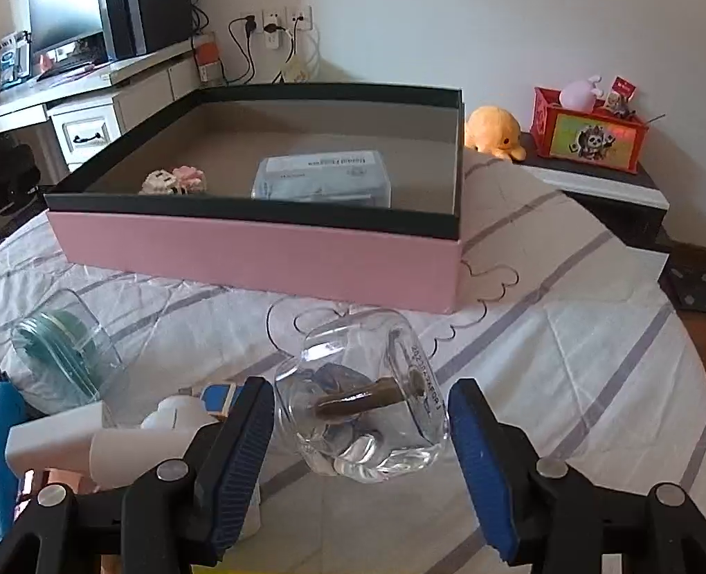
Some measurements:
Query: I'm wondering how far pixel column 444, row 513 is from pixel column 663, row 118.
a) 3.025 m b) 1.524 m c) 0.768 m
Result: b
Query: From the camera's viewpoint, is pixel column 277, row 28 closer in than pixel column 628, row 374?
a) No b) Yes
Result: a
Query: Where along the depth axis is pixel column 531, row 15, counting from the camera?
a) 10.312 m b) 1.016 m c) 2.200 m d) 4.763 m
Result: b
Query: distance camera pixel column 444, row 513
a) 0.204 m b) 0.140 m
Result: b
Query: Can you tell me whether pixel column 144, row 275 or pixel column 663, row 118 is closer to the camera?
a) pixel column 663, row 118 b) pixel column 144, row 275
Result: b
Query: What depth would a depth sensor at the camera report for pixel column 160, row 106?
a) 1.100 m b) 0.355 m c) 1.935 m d) 0.625 m
Result: a
